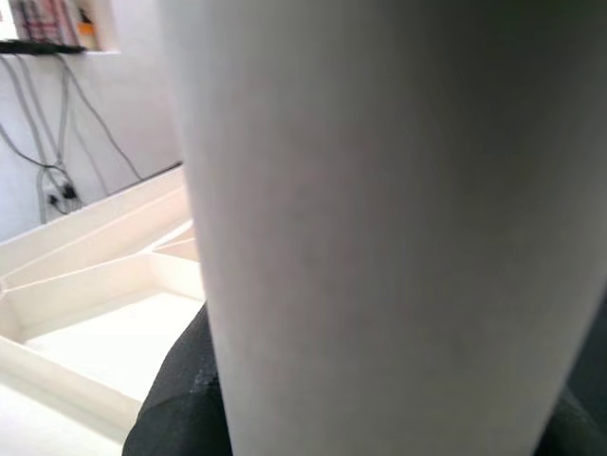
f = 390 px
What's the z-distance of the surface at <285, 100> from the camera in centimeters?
~4.2 cm
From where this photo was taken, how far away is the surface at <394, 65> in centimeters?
~3.9 cm
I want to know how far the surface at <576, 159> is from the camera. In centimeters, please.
~4.3 cm
